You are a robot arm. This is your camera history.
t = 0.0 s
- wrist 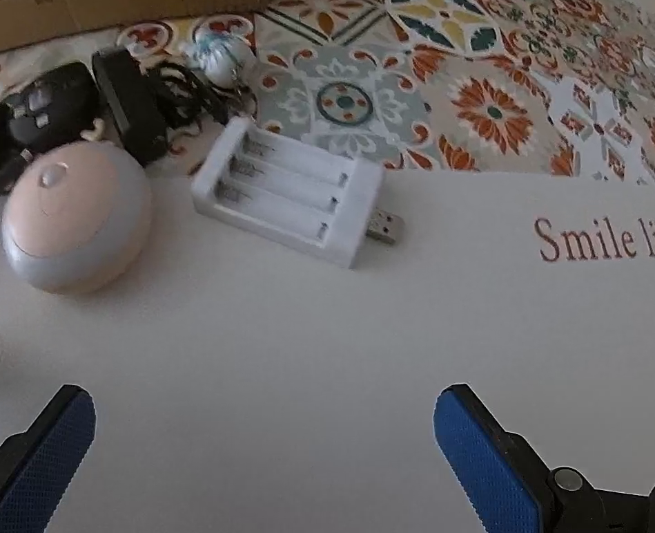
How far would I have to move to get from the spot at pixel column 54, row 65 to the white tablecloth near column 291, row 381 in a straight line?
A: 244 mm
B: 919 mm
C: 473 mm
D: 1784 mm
A
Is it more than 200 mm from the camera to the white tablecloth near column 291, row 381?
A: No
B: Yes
A
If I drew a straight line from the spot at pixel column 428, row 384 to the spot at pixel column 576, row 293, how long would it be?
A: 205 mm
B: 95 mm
B
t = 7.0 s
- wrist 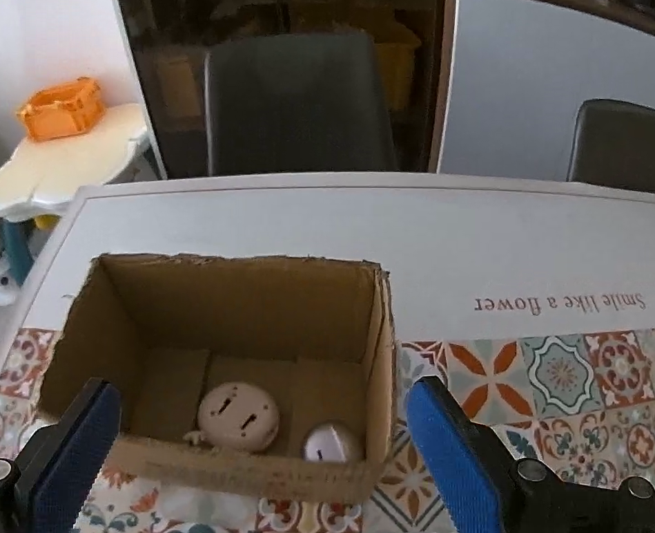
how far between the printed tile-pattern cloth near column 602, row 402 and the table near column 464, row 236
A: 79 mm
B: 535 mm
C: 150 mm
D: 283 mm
D
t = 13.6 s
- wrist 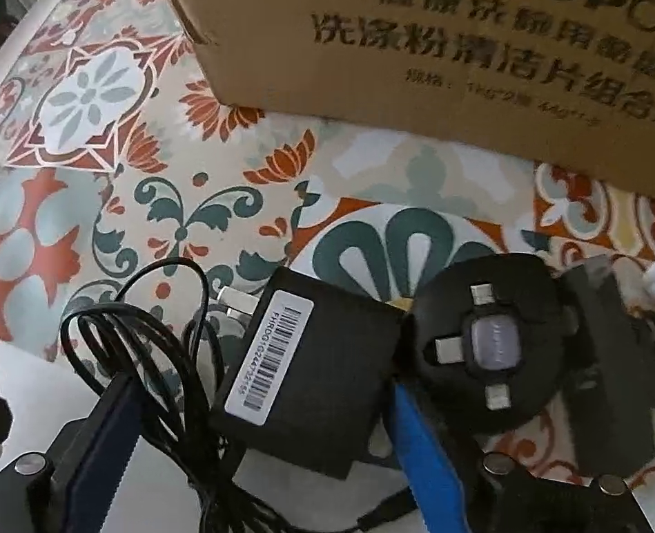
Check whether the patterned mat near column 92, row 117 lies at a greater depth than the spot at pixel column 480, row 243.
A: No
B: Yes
B
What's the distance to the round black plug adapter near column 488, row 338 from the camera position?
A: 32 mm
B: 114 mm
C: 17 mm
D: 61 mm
B
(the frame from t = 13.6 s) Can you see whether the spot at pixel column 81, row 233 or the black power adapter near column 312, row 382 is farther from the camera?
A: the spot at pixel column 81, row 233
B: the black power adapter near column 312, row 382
A
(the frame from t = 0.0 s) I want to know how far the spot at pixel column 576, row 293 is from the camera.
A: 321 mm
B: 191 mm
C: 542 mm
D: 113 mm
B
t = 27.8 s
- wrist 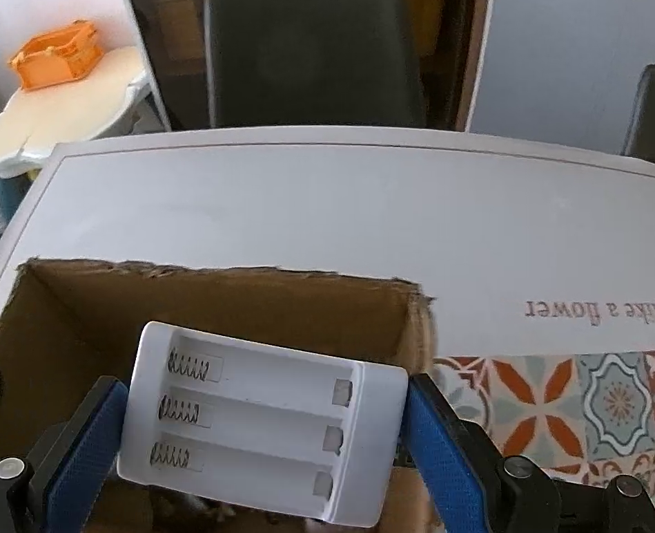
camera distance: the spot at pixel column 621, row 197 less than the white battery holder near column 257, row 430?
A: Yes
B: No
B
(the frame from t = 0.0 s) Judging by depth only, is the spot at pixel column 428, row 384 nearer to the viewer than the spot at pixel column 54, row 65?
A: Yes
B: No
A
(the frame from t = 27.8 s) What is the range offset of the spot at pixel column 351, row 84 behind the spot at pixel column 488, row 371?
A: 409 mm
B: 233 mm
A
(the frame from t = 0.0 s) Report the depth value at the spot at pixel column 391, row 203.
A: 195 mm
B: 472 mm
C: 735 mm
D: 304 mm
A
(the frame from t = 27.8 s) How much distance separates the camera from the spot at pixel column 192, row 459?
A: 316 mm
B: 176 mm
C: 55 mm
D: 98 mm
D
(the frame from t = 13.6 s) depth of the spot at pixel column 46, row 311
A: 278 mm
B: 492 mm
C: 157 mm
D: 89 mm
C
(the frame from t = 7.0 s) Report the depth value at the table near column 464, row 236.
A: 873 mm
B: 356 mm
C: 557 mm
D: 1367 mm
C
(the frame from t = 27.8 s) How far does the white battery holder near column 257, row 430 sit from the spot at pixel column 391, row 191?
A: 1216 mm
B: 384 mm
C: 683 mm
B
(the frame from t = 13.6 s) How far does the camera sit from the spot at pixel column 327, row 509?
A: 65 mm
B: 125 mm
B
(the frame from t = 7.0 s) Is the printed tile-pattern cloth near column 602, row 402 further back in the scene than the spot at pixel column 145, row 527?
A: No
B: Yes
B
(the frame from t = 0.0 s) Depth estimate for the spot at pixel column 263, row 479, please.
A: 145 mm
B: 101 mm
A
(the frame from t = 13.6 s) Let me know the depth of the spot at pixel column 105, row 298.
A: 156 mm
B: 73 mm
A
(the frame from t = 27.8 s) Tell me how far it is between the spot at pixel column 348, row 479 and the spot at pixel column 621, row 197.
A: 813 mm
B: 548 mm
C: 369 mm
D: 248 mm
B
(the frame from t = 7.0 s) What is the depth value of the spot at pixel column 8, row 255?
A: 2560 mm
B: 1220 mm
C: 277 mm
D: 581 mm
B
